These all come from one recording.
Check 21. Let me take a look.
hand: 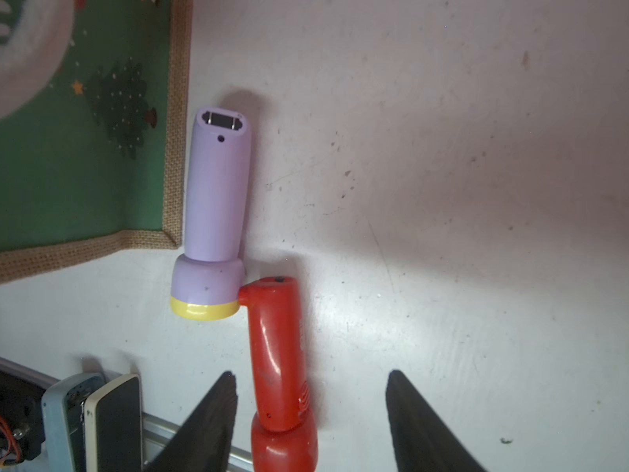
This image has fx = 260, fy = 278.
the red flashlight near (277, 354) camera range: 16.1 cm
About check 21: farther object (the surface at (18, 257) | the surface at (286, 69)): the surface at (286, 69)
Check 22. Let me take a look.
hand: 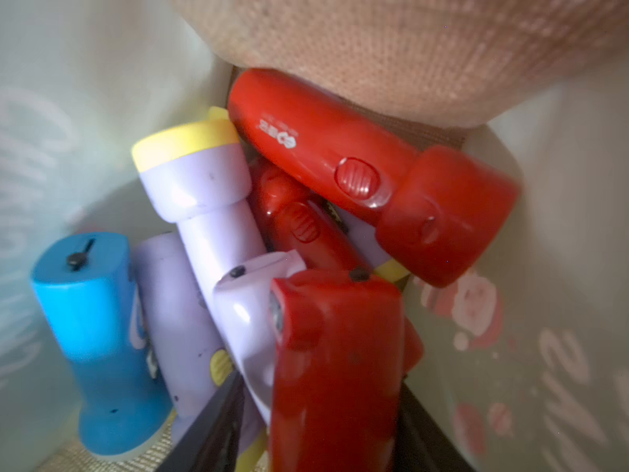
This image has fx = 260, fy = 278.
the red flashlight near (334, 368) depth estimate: 6.6 cm
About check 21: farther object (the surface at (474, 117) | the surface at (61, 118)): the surface at (474, 117)
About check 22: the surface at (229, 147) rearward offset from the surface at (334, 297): 4.5 cm
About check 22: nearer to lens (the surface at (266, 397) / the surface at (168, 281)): the surface at (266, 397)
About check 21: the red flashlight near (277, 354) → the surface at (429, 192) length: 13.4 cm
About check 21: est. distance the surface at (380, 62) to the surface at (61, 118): 17.1 cm
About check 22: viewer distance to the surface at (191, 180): 10.7 cm
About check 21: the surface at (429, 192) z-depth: 16.8 cm
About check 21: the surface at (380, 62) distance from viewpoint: 16.3 cm
